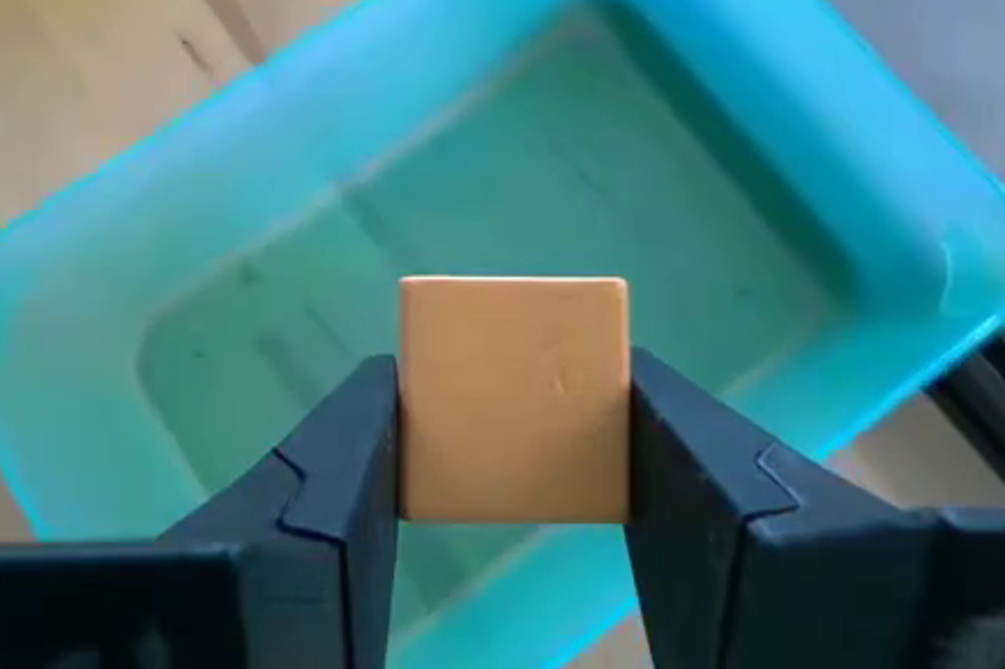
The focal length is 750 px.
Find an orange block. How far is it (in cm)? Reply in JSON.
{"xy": [512, 358], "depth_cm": 9.5}
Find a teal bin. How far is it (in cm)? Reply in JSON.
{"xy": [593, 104], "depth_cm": 22.3}
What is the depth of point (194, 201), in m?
0.185
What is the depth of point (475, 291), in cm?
9.7
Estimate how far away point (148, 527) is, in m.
0.169
